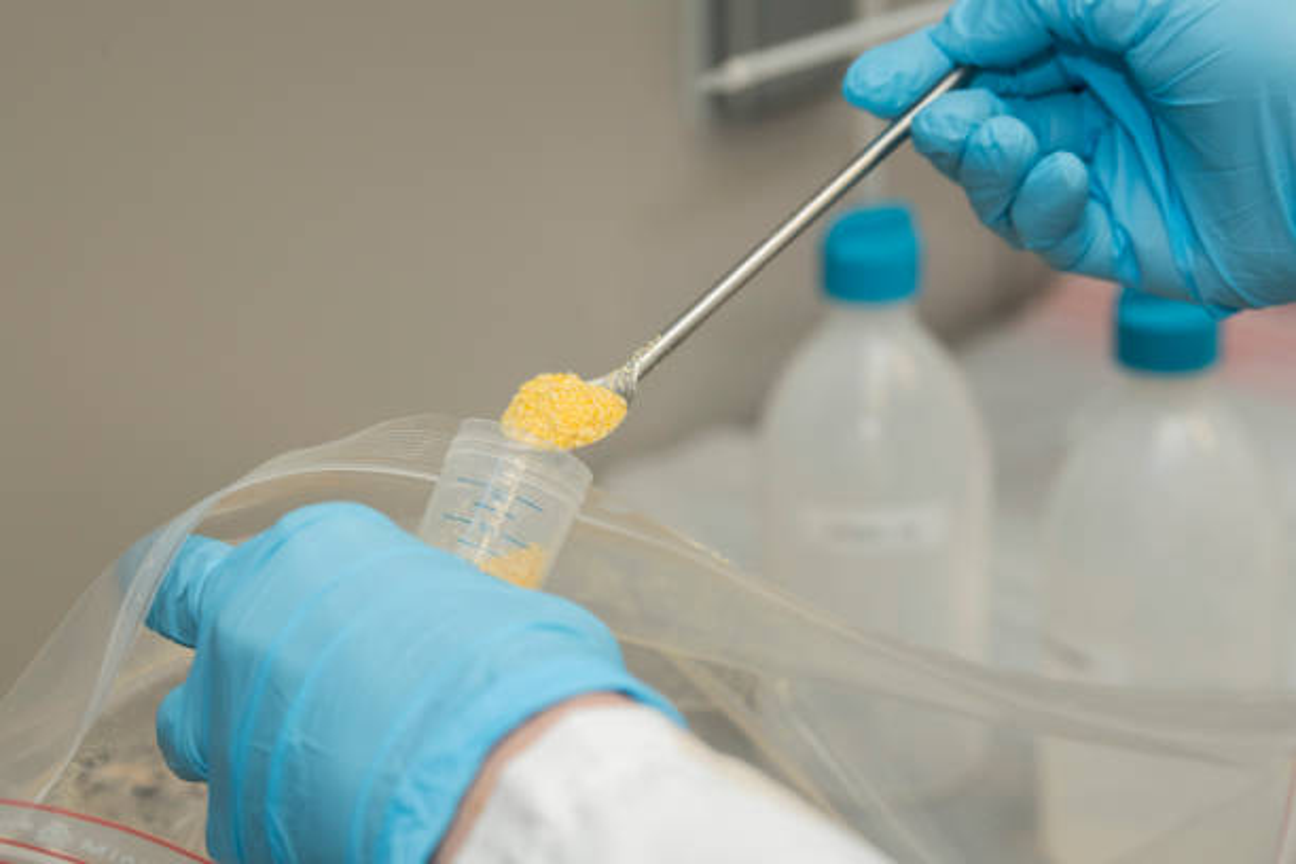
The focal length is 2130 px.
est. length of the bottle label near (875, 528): 5.1 cm
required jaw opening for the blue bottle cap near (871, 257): 3.7 cm
